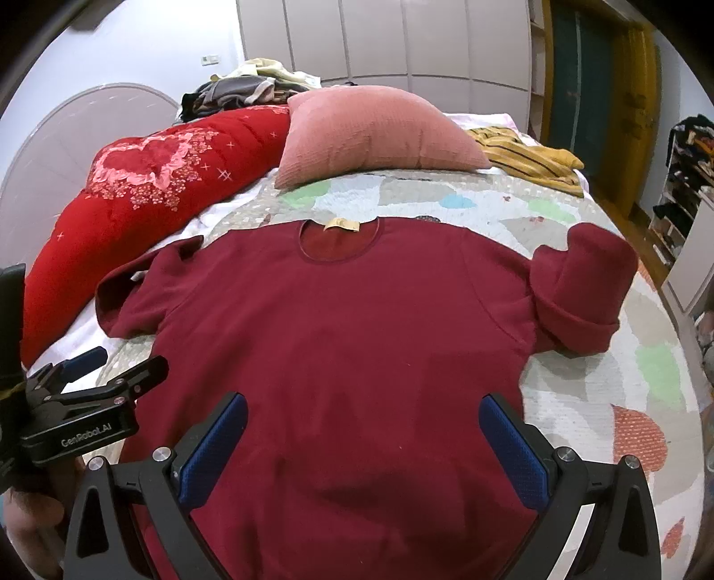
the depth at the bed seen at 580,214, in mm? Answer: approx. 352 mm
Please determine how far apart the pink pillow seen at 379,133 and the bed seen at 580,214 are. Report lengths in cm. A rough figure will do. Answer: approx. 39 cm
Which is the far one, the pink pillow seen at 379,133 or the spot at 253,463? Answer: the pink pillow seen at 379,133
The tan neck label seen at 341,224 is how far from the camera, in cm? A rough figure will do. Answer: approx. 35 cm
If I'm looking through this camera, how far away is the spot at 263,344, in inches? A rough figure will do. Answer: approx. 9 in
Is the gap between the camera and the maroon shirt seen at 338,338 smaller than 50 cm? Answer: yes
